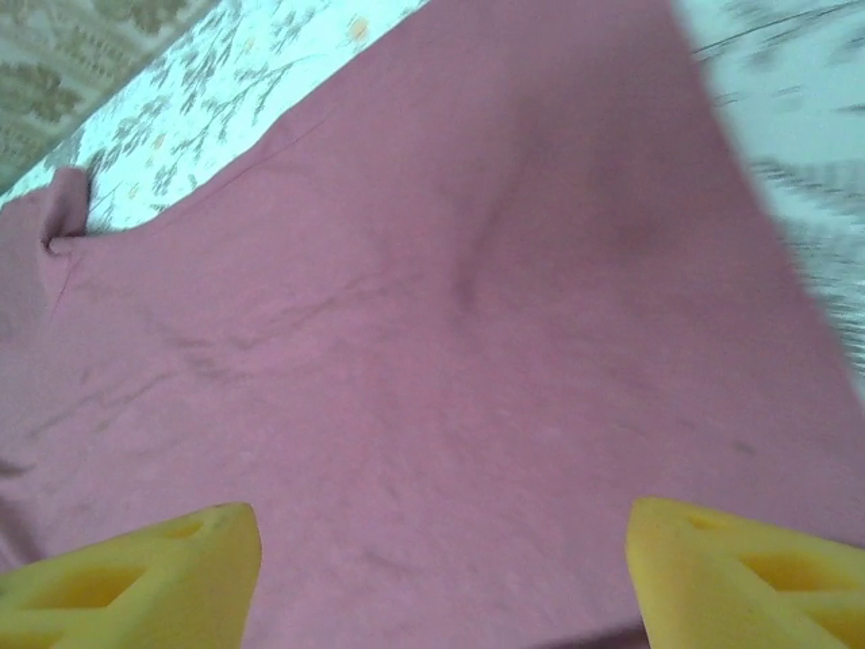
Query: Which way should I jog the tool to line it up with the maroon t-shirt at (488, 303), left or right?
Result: right
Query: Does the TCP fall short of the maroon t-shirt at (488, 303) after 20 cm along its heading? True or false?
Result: false
